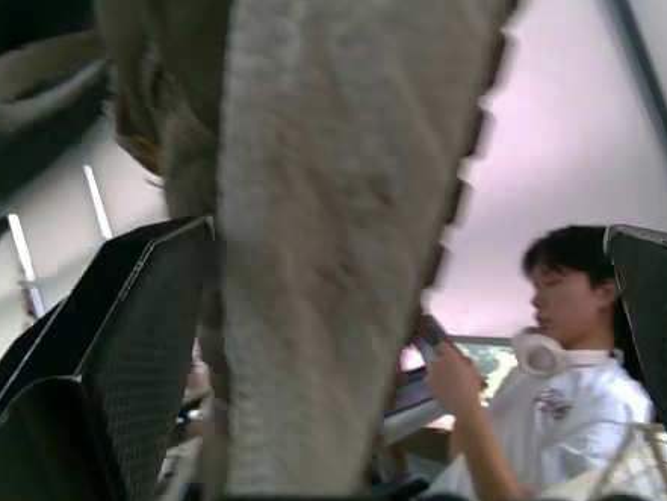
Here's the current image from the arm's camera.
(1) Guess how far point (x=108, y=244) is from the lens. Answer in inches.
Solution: approx. 3.3 in
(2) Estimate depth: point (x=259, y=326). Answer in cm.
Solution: approx. 10.7 cm
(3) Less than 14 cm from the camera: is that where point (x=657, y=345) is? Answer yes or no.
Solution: yes
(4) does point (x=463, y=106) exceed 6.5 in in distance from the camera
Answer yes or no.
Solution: no
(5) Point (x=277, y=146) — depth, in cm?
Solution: approx. 9.3 cm
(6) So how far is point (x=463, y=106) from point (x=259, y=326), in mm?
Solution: approx. 52 mm
